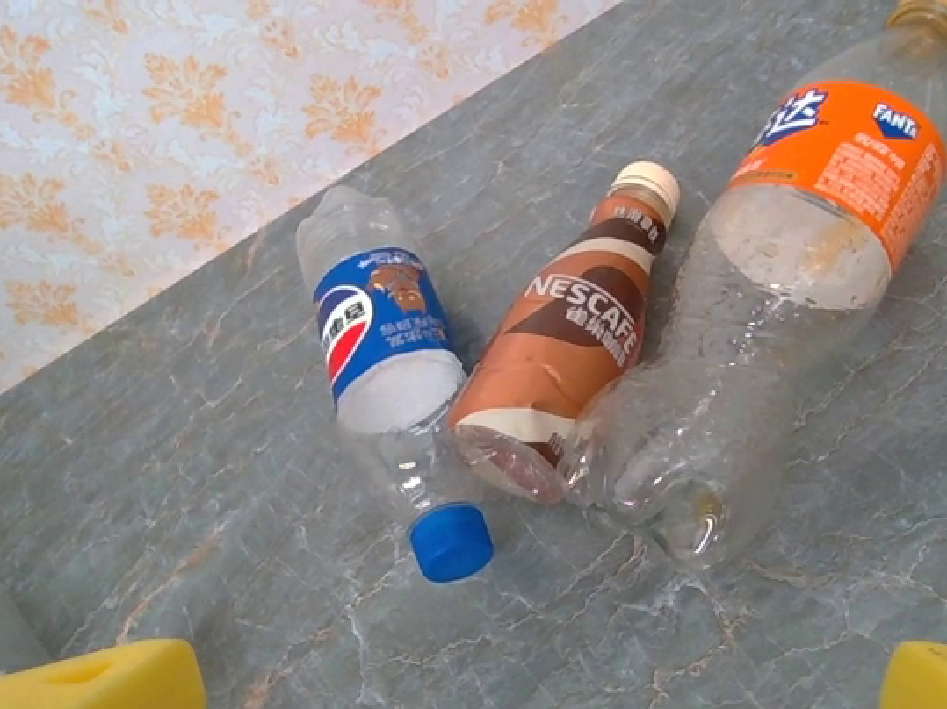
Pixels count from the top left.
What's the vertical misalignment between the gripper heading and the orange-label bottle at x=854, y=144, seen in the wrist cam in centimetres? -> up: 5.4 centimeters
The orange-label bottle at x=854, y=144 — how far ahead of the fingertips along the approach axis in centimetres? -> 17.7 centimeters
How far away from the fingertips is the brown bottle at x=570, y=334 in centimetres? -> 17.9 centimeters
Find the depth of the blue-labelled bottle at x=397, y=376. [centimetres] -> 29.8 centimeters
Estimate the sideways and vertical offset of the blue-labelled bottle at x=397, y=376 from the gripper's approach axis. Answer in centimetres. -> left: 6.2 centimeters, down: 4.3 centimeters
